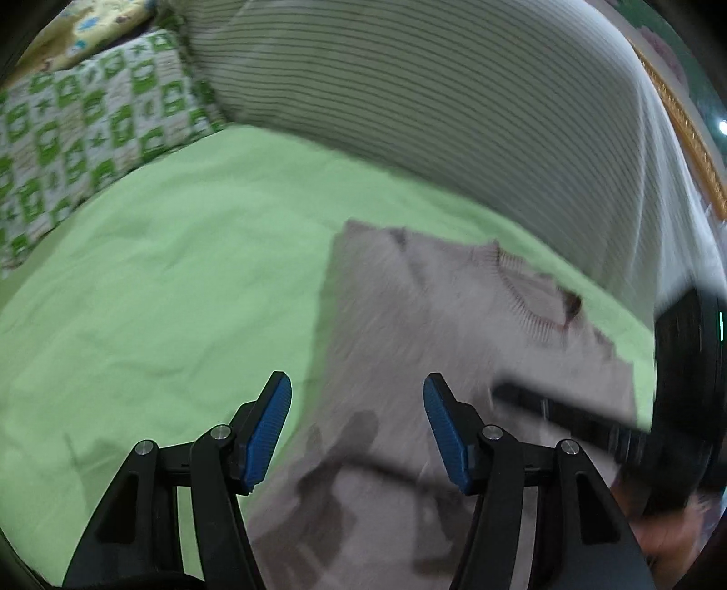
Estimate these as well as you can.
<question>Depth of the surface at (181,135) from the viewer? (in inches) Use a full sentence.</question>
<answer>From where the picture was taken, the surface at (181,135) is about 9.9 in away.</answer>
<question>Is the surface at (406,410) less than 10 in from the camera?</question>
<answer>Yes.</answer>
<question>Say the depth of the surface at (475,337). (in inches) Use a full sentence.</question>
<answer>The estimated depth of the surface at (475,337) from the camera is 8.6 in.</answer>
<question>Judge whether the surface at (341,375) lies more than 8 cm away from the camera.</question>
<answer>Yes.</answer>
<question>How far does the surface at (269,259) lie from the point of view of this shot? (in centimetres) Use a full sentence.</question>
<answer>In this image, the depth of the surface at (269,259) is roughly 21.8 cm.</answer>
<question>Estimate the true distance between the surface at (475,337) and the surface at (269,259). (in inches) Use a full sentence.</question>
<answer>The actual distance between the surface at (475,337) and the surface at (269,259) is close to 7.1 in.</answer>
